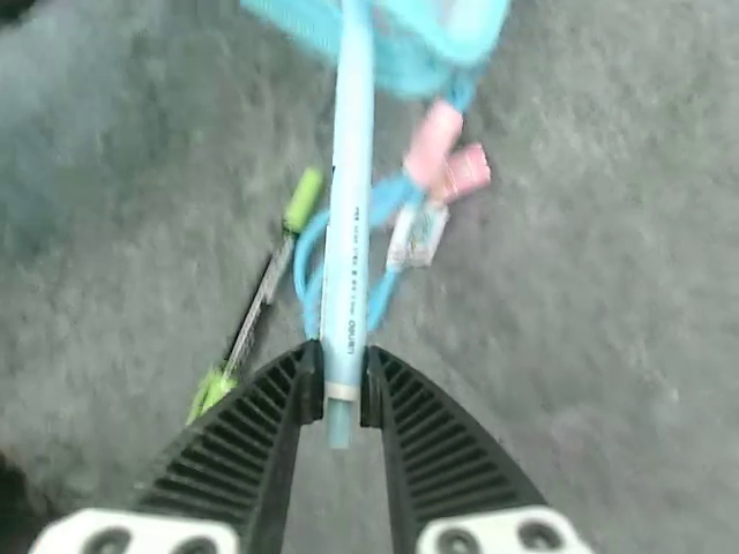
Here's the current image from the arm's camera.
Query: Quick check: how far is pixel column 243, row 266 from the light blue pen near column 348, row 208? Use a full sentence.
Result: The distance from pixel column 243, row 266 to the light blue pen near column 348, row 208 is 117 mm.
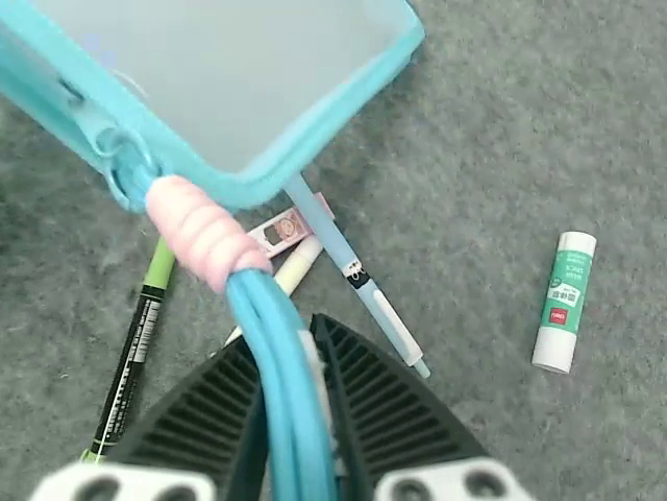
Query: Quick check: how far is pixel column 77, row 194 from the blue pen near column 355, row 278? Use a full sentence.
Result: The distance from pixel column 77, row 194 to the blue pen near column 355, row 278 is 142 mm.
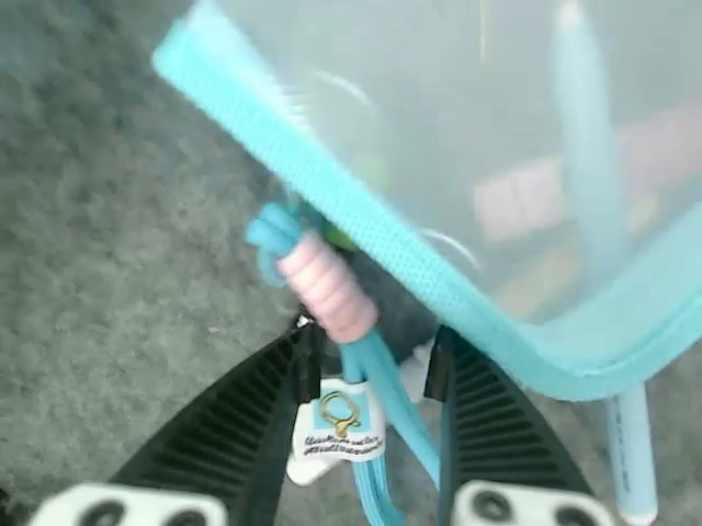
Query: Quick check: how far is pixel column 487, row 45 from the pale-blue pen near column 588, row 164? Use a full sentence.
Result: The distance from pixel column 487, row 45 to the pale-blue pen near column 588, row 164 is 44 mm.
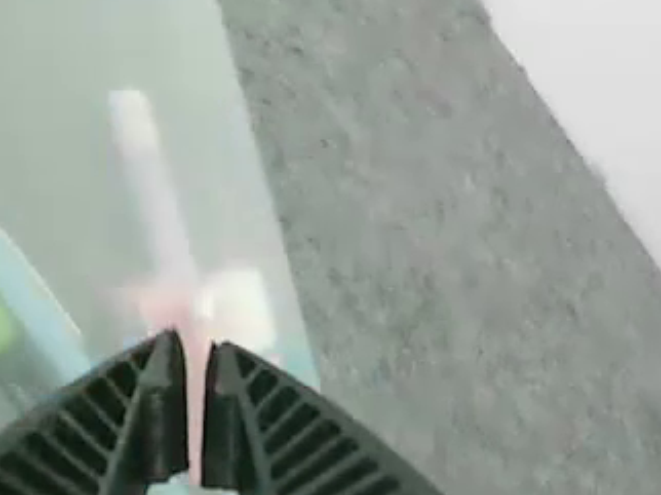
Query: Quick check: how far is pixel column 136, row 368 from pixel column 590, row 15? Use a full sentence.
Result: The distance from pixel column 136, row 368 to pixel column 590, row 15 is 439 mm.
